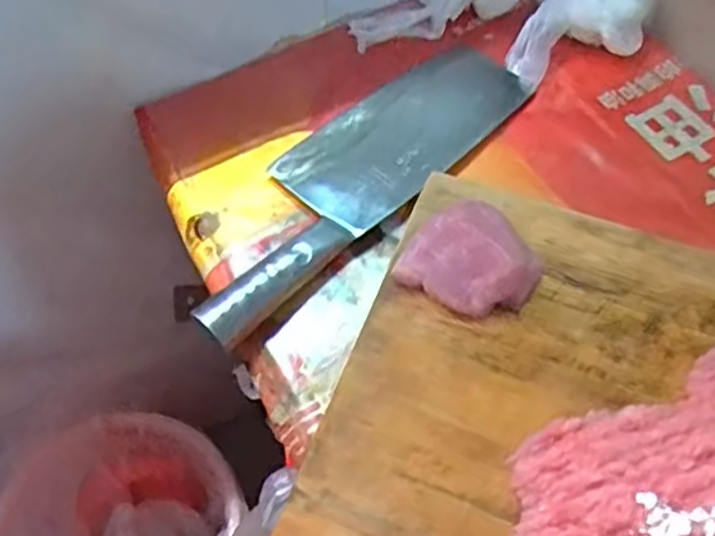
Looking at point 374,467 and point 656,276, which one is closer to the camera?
point 374,467

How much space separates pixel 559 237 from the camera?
1.508ft

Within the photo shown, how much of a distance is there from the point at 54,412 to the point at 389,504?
0.553m

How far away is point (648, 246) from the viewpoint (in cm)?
45.8

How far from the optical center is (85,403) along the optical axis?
829mm

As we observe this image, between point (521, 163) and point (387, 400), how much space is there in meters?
0.211

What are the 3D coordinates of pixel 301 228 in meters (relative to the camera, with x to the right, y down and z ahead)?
(-0.038, -0.026, 0.490)

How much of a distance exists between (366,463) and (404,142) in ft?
0.755

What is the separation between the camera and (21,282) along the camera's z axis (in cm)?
70.6

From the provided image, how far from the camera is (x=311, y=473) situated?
0.391m

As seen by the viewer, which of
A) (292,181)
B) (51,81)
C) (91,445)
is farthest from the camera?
(91,445)

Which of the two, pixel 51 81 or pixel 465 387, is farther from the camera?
pixel 51 81

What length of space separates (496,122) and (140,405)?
0.558 metres

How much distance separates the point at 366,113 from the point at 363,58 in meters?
0.065

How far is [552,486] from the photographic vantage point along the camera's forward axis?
37.6 centimetres

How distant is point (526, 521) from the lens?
373mm

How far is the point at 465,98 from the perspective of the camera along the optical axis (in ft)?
1.797

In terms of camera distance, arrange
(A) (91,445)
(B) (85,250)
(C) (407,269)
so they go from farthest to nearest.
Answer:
(A) (91,445), (B) (85,250), (C) (407,269)

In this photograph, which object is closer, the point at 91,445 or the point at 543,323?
the point at 543,323

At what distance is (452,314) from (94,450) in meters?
0.589

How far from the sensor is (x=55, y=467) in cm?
83.4

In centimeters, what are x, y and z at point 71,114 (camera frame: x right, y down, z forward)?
(-23.9, -12.8, 60.9)

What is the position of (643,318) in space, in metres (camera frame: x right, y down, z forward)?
(0.170, 0.030, 0.433)
